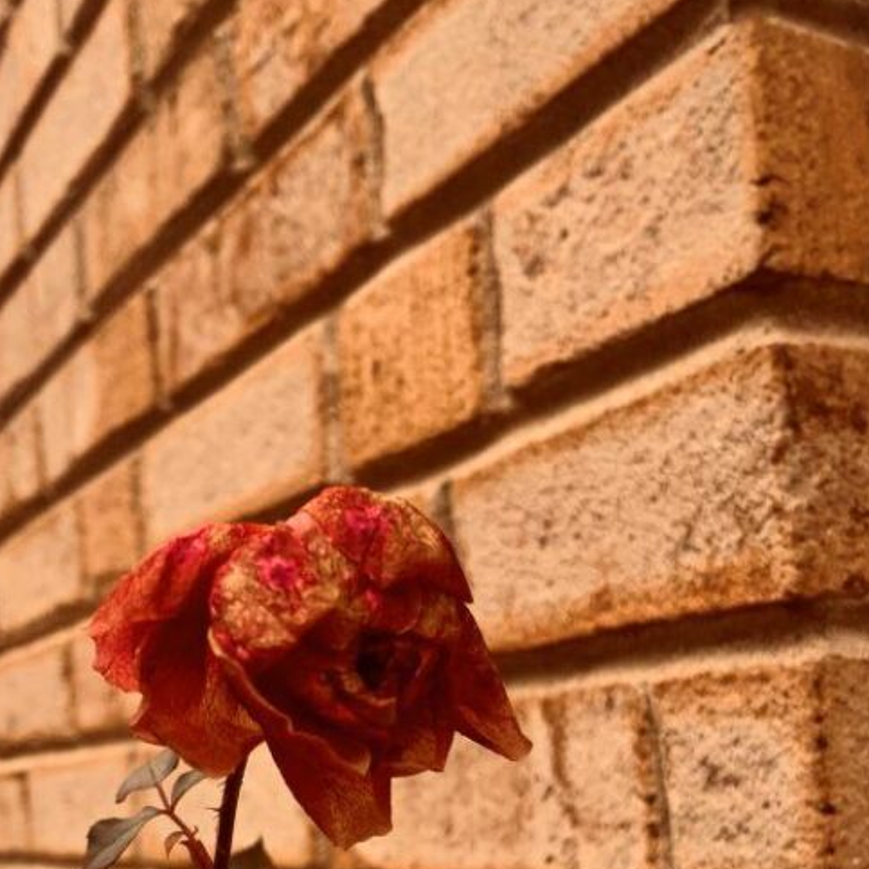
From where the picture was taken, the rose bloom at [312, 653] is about 41.5 cm away.
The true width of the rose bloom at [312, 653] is 7.9 cm.
